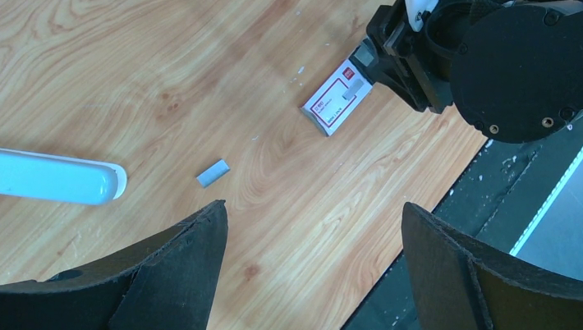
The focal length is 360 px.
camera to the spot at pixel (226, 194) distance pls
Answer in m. 0.331 meters.
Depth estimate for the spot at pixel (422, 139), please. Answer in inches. 15.0 inches.
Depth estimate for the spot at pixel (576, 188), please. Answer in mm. 438 millimeters.
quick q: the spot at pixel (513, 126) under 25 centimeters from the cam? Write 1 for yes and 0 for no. 1
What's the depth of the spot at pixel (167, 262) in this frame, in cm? 9.1 centimeters.
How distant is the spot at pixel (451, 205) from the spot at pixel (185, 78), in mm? 310 millimeters.
